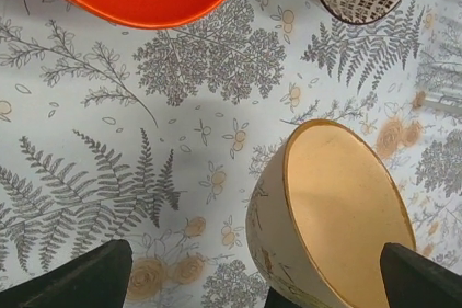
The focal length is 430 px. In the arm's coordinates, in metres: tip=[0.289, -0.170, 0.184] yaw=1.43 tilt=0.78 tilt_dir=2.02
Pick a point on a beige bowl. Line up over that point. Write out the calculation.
Beige bowl: at (338, 221)
Going straight down, the gripper lands at: (87, 132)
Gap right in the image ≈ 0.099 m
Gap up in the image ≈ -0.046 m
Image right, in the arm's axes = (cos(yaw), sin(yaw)) = (cos(1.43), sin(1.43)) = (0.140, 0.990)
Image up, in the arm's axes = (-sin(yaw), cos(yaw)) = (-0.990, 0.140)
Move = gap right · image right + gap up · image up = 0.099 · (0.140, 0.990) + (-0.046) · (-0.990, 0.140) = (0.059, 0.092) m
Target = tip + move = (0.289, -0.170) + (0.059, 0.092) = (0.348, -0.078) m
Distance to move = √(0.059² + 0.092²) = 0.109 m
Lined up before moving (within 0.02 m)? 0.109 ≥ 0.02, so no
